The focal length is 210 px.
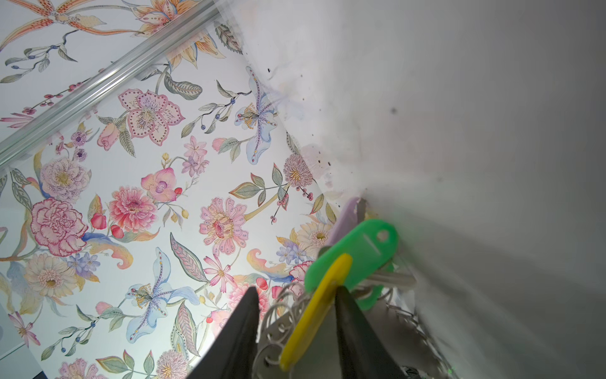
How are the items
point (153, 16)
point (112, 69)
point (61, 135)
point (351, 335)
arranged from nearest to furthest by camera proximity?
point (351, 335) < point (153, 16) < point (112, 69) < point (61, 135)

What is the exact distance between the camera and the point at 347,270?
0.089 metres

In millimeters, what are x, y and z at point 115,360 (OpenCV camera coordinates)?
(-513, 487, 607)

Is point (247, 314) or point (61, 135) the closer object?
point (247, 314)

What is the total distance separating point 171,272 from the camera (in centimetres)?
59.7

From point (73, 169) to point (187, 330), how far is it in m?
0.528

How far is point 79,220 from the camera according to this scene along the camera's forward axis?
0.592 metres

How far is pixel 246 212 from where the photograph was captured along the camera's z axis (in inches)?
23.20

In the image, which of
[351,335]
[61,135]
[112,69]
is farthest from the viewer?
[61,135]

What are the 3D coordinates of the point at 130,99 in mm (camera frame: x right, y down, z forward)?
(-449, -204, 578)

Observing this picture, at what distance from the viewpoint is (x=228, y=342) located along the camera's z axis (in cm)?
6.3

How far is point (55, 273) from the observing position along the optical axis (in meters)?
0.598

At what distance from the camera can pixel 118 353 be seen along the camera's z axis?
1.988ft

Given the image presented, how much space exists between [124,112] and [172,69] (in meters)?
0.174

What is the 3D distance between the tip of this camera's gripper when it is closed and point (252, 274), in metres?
0.553

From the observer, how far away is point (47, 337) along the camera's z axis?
23.79 inches

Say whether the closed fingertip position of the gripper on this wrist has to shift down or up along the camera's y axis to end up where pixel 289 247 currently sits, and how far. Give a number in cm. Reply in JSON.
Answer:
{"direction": "down", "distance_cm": 12.7}

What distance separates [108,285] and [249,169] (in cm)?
50.6

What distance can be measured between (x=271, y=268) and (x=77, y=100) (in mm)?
661

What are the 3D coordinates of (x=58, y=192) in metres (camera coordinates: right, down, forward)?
(-0.661, 0.035, 0.590)

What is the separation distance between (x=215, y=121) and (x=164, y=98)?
151mm

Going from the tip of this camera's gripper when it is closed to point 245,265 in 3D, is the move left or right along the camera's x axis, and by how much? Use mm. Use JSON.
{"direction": "left", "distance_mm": 140}

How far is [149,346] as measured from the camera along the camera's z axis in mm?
605

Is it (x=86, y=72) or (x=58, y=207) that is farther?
(x=58, y=207)

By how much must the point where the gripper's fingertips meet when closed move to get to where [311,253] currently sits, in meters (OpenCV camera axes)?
(0.045, 0.144, 0.496)

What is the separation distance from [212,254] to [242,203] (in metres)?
0.159

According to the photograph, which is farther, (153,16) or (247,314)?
(153,16)
